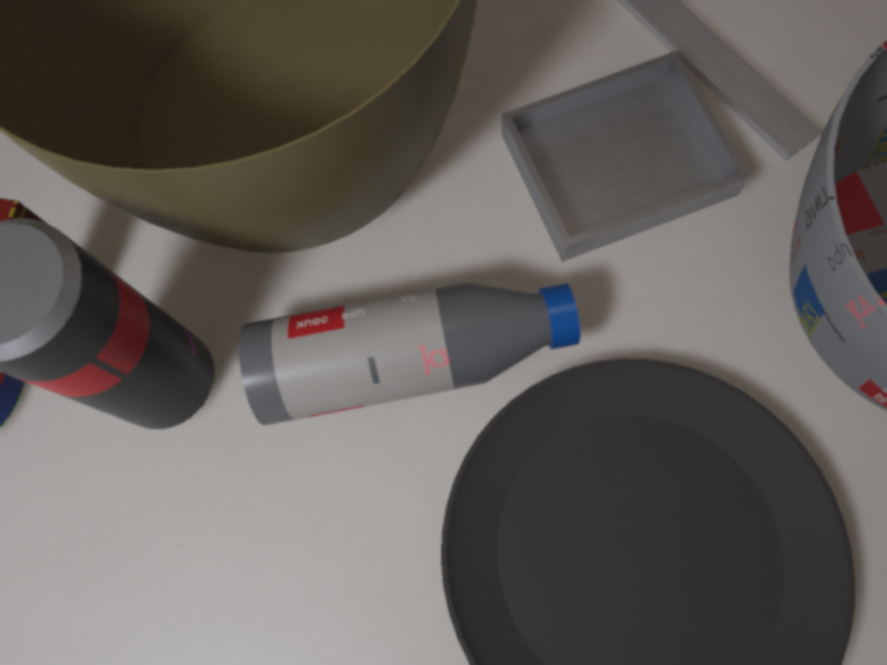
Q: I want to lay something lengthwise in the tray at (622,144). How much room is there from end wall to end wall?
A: About 3.7 in.
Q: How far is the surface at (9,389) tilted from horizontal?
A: About 90 degrees.
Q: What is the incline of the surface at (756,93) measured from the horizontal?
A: About 0 degrees.
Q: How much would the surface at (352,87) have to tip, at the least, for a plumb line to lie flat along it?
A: About 90 degrees.
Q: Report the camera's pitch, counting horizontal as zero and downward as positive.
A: About 72 degrees.
